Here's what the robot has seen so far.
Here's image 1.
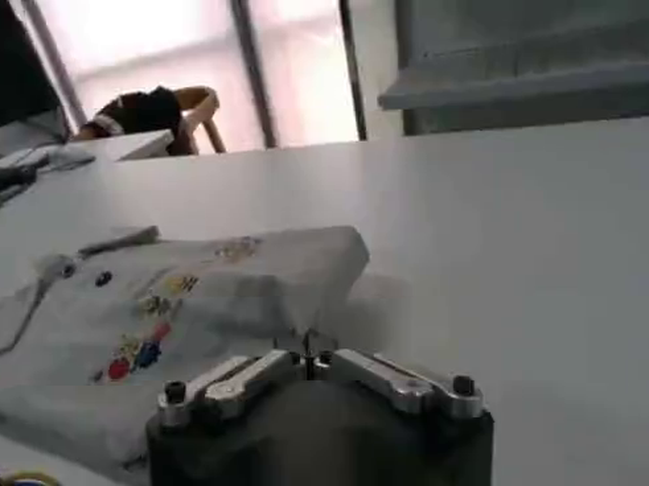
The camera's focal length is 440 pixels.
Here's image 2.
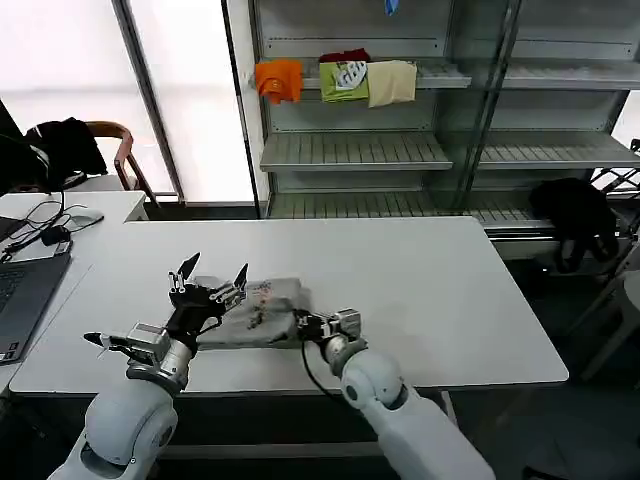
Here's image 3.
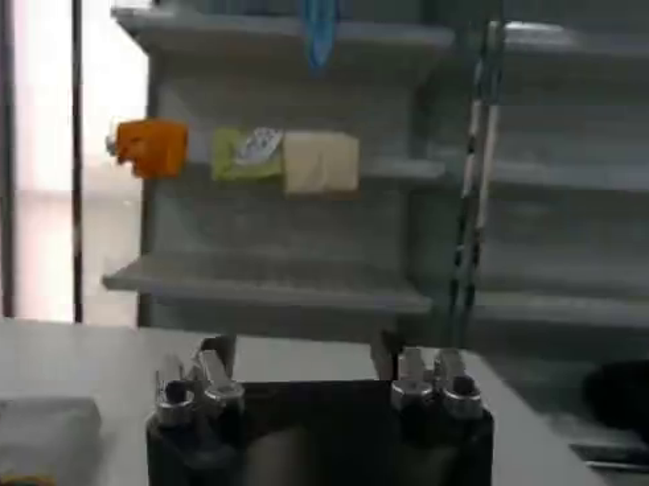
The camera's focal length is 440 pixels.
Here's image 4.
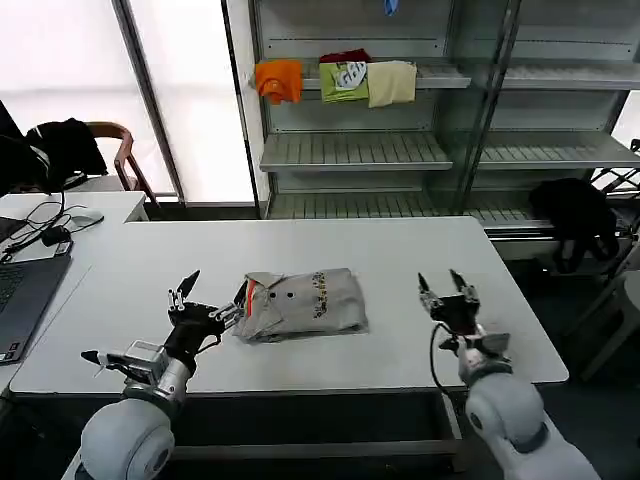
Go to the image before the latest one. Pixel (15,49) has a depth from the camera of 119.2 cm.
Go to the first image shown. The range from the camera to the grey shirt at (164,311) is 26.6 cm.
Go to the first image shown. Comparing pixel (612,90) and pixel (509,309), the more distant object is pixel (612,90).
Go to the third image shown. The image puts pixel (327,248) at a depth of 116.4 cm.
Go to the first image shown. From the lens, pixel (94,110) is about 230.2 cm away.
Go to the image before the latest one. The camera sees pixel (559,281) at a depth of 114.0 cm.
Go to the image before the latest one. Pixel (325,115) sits 108.0 cm from the camera.
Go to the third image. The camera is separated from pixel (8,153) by 122.6 cm.
